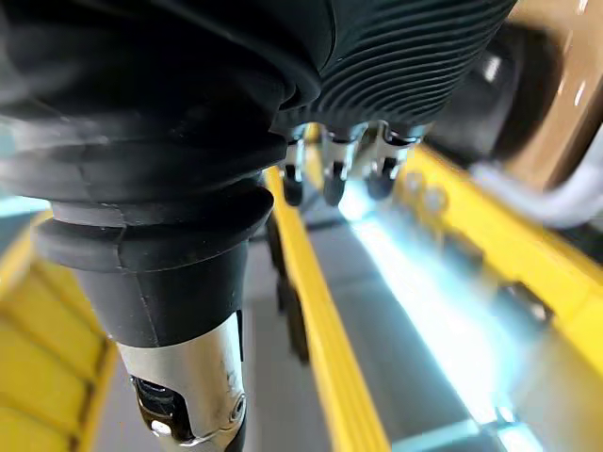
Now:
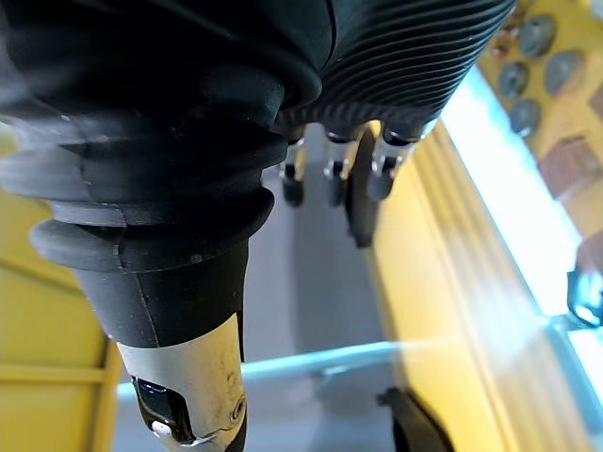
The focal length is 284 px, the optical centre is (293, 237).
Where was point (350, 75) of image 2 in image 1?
on the gripper
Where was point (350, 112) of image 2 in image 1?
on the gripper
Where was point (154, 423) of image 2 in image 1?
on the gripper
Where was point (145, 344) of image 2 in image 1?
on the gripper
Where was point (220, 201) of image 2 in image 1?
on the gripper
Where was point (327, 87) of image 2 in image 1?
on the gripper
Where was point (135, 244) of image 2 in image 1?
on the gripper
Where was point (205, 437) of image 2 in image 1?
on the gripper
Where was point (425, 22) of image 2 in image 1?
on the gripper
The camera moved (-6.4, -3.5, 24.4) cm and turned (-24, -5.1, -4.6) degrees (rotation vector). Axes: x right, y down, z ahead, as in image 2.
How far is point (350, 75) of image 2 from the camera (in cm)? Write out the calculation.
Match in image 1: it moves with the camera, so can't triangulate
Depth by eye ≈ 8.3 cm
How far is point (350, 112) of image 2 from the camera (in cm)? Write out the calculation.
Match in image 1: it moves with the camera, so can't triangulate
Depth by eye ≈ 10.3 cm
